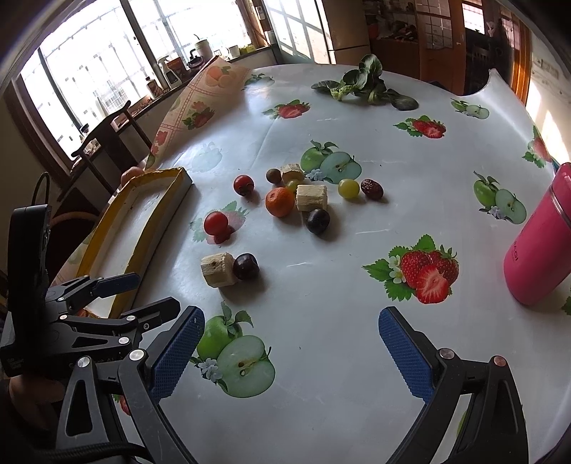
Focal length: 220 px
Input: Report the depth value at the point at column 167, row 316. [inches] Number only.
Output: 5.9
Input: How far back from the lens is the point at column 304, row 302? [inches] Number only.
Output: 7.8
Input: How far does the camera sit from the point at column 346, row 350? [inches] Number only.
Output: 6.4
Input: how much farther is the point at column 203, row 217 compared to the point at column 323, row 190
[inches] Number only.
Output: 2.9
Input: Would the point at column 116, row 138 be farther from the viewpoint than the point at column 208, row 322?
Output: yep
